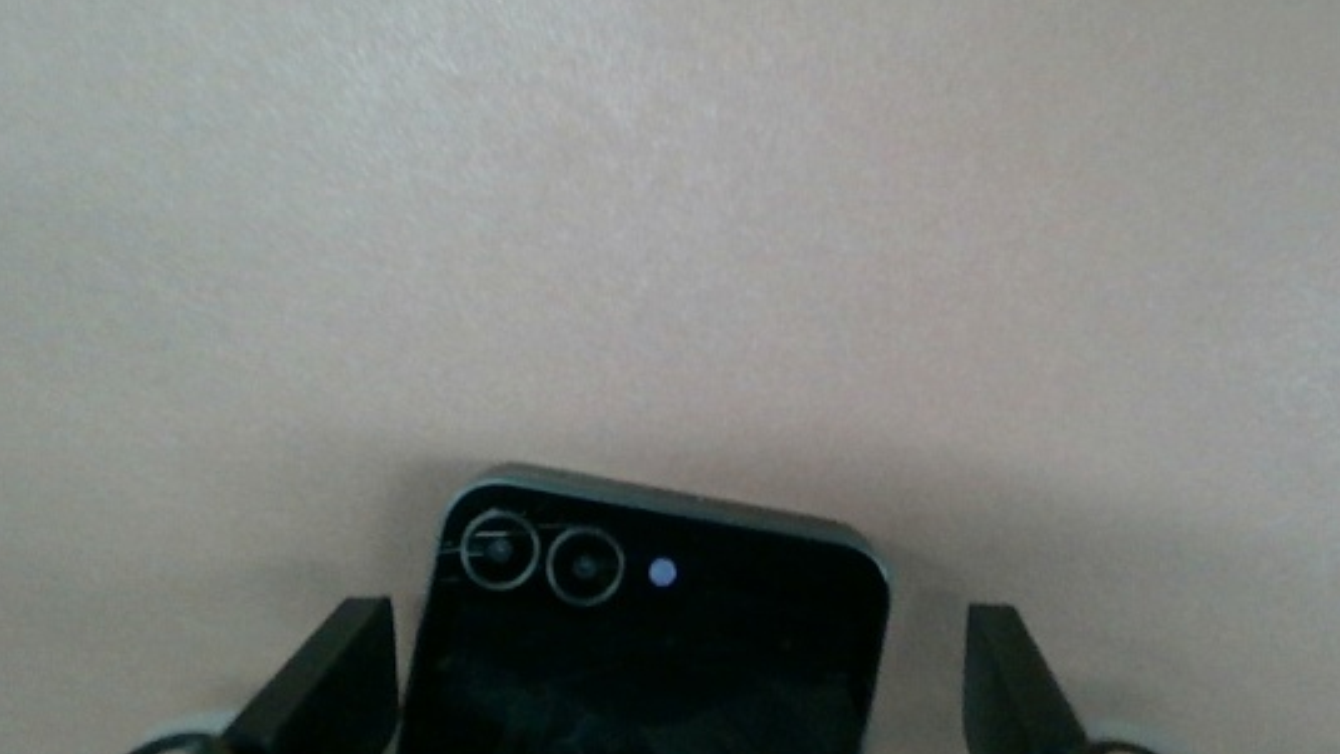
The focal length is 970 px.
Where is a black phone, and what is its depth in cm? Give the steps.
Location: (649, 665)
Edge pixels: (415, 660), (860, 745)
Apparent size = √((860 - 415)² + (745 - 660)²) = 453 px
True size ≈ 7.0 cm
Depth = focal length × true size / apparent size = 970 × 7.0 / 453 = 15.0 cm
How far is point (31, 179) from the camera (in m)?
0.16
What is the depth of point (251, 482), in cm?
16.3
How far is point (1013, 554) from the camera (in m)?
0.17
